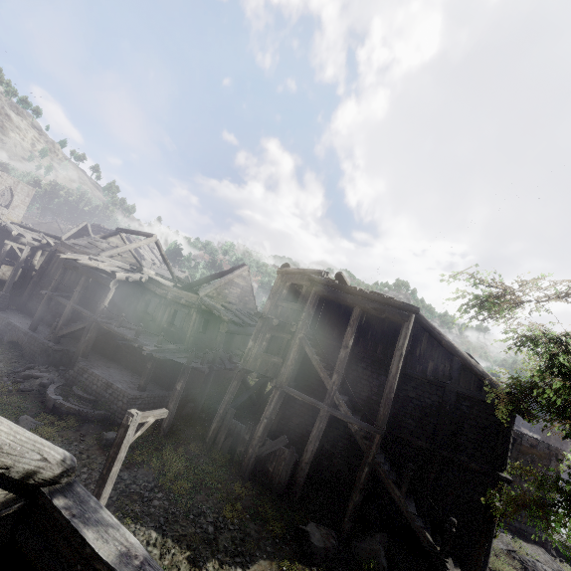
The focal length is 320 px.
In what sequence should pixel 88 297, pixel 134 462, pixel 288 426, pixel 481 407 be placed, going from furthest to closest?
pixel 88 297
pixel 288 426
pixel 481 407
pixel 134 462

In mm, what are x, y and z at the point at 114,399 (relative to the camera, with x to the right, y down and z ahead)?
(-8238, 5536, 15260)

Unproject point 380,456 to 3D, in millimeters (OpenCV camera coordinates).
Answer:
(4125, 7410, 13771)

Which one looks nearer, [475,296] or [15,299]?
[475,296]

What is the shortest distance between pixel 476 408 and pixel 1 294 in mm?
29730

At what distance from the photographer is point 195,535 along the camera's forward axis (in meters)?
10.6

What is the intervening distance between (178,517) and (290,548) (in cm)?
415

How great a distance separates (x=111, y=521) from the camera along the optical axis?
3604 millimetres

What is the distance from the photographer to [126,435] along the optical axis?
26.1 feet

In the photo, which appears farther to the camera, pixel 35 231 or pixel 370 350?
pixel 35 231

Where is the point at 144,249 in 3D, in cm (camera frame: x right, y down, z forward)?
(-2524, -642, 5695)

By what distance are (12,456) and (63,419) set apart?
13958 mm

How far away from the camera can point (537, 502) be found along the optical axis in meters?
8.19

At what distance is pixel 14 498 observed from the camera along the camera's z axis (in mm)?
3399

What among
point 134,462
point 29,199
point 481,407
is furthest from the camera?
point 29,199

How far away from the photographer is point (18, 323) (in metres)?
20.0

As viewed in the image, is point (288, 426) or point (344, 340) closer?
point (344, 340)

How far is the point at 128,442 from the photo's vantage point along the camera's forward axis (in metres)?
8.11

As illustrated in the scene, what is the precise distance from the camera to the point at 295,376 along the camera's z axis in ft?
54.4

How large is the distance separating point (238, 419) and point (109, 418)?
6900 mm

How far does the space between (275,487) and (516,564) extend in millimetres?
14221

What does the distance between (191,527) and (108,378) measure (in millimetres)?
8547

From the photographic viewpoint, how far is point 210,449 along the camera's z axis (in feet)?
50.0
